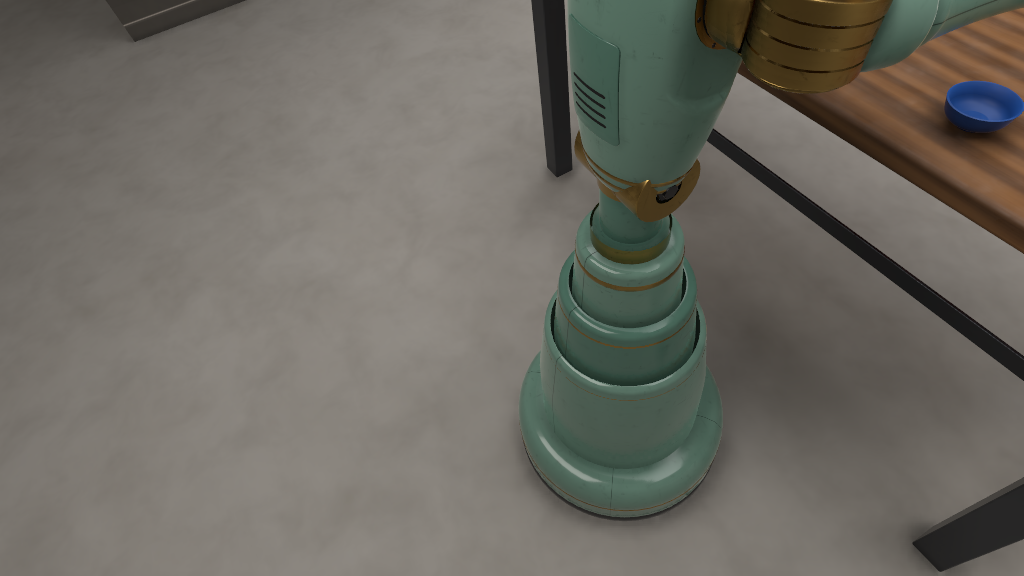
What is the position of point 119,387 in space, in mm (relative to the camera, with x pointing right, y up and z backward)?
(-1182, -300, -1724)

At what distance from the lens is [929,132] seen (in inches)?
31.98

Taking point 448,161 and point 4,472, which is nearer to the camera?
point 4,472

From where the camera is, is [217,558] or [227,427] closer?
[217,558]

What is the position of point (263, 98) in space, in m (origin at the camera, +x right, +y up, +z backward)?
(-1.106, 0.843, -2.550)

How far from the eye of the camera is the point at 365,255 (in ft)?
6.295

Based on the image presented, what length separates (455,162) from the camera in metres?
2.140

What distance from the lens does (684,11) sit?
1.658 ft

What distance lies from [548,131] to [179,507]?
1.519 meters

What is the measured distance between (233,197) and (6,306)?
2.710ft

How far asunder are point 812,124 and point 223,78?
100.00 inches

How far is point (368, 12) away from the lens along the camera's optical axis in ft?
9.491

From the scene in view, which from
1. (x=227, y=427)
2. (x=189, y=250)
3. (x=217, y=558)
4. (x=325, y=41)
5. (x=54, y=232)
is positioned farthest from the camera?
(x=325, y=41)

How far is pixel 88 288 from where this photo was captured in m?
1.986

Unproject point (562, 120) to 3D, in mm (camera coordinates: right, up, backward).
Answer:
(163, 540, -1847)

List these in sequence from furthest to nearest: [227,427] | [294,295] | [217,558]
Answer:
[294,295] → [227,427] → [217,558]

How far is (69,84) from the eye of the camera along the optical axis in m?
2.833

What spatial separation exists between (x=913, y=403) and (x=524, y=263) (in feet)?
3.584

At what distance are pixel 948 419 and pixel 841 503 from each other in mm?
357

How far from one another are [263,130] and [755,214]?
6.424 feet

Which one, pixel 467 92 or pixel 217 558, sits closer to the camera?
pixel 217 558

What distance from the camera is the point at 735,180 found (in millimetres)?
1914

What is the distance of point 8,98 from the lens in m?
2.825
